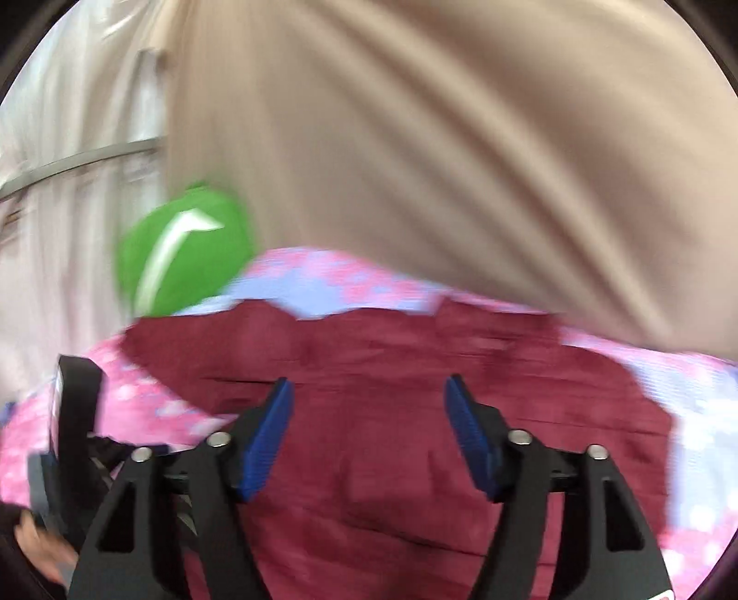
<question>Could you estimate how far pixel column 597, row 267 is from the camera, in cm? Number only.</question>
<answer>26.3</answer>
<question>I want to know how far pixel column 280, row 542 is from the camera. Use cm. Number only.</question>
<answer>18.3</answer>
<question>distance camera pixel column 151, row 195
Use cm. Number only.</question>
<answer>52.3</answer>
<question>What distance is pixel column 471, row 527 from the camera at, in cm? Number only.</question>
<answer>18.1</answer>
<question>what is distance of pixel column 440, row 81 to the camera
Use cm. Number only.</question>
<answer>22.6</answer>
